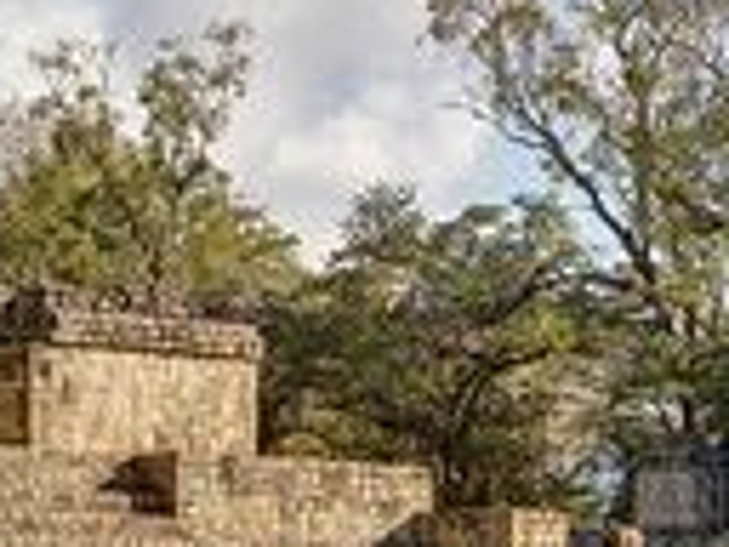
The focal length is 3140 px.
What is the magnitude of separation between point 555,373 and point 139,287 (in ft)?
19.4

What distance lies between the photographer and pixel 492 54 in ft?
130

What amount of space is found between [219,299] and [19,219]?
8.99 ft

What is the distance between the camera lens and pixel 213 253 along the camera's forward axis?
134 ft

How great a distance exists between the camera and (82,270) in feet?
129

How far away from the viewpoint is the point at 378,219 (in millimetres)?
40499

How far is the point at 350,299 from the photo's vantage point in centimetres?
3902

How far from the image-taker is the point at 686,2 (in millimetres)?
38832

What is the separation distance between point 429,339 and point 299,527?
1616cm

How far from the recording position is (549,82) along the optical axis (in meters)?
39.2

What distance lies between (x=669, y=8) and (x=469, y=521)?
17.1 meters

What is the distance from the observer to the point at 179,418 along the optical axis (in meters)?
25.3

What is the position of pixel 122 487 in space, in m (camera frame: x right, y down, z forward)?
(-1.75, 1.55, 22.79)

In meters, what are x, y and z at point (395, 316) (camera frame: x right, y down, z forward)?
(0.37, 0.52, 38.67)

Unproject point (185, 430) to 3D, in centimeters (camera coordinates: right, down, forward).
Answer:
(-144, 126, 2535)

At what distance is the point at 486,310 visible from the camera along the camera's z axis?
38932 mm

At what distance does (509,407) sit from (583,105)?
4.45 metres
